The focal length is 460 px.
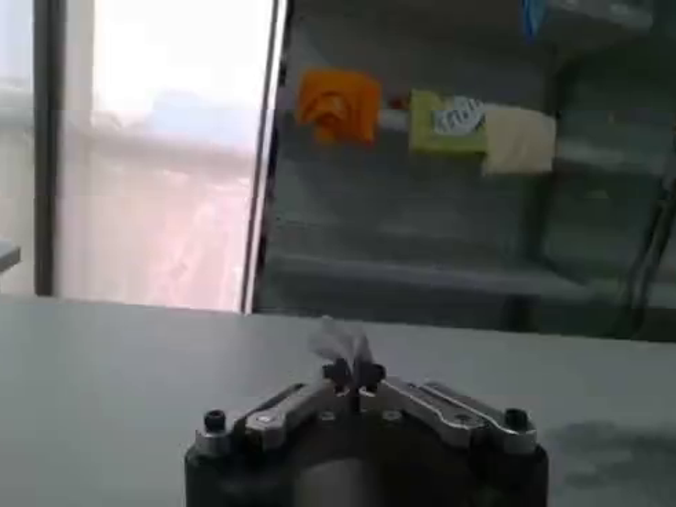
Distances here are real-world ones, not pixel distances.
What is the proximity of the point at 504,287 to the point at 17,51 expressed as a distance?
5.299 ft

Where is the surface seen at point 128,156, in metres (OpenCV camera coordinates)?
(-0.701, -0.324, 1.495)

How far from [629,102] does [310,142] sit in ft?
2.860

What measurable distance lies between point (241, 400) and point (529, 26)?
3.573 ft

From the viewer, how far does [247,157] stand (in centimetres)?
153.3

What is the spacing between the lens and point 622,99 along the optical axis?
4.111ft

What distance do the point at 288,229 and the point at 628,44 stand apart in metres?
1.057

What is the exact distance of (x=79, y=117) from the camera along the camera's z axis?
145.0cm

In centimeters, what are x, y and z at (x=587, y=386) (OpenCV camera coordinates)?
(26.4, 14.1, 48.6)

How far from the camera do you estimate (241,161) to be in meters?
1.537

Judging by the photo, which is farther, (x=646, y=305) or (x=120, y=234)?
(x=120, y=234)

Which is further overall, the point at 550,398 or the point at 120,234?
the point at 120,234

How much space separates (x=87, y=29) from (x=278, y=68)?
0.909m

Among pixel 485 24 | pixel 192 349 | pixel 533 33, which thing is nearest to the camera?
pixel 192 349

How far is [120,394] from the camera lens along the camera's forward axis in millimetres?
335

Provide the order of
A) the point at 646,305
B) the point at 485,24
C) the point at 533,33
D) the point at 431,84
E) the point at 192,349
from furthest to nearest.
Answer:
the point at 431,84 > the point at 485,24 > the point at 646,305 > the point at 533,33 > the point at 192,349

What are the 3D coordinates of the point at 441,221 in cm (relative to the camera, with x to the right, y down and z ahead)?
(34.0, -10.7, 152.3)

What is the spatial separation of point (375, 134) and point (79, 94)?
1030mm

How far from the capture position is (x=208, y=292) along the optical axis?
1.629 meters

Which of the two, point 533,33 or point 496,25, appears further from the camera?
point 496,25

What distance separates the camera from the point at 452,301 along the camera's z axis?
156.7cm

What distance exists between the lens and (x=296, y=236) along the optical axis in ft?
4.155

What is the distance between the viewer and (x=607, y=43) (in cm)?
129.9
